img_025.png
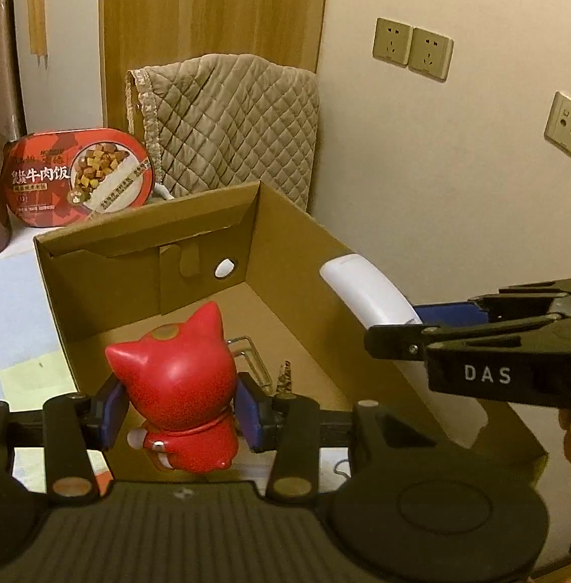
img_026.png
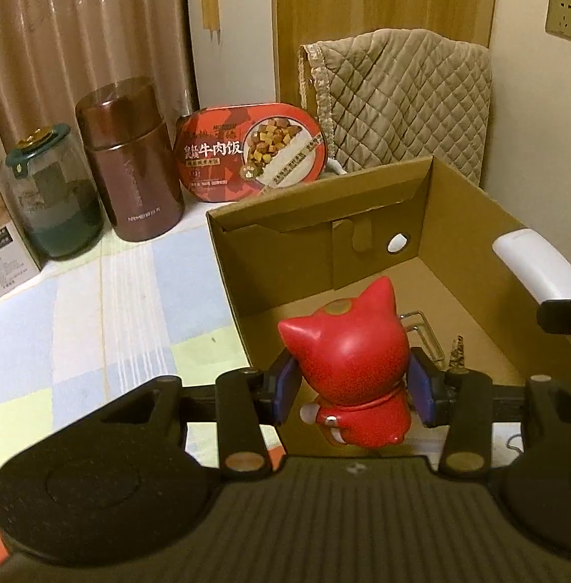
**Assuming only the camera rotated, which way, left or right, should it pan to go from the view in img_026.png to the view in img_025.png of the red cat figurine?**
right

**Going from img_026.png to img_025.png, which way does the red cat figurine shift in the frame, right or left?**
left

